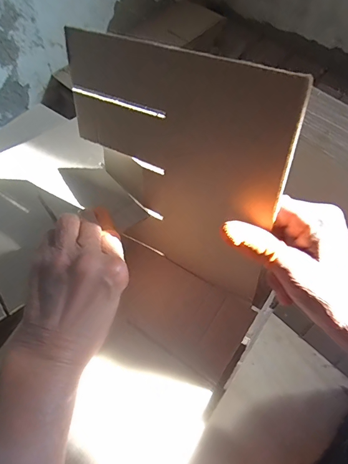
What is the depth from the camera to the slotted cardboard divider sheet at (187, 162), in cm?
29.3
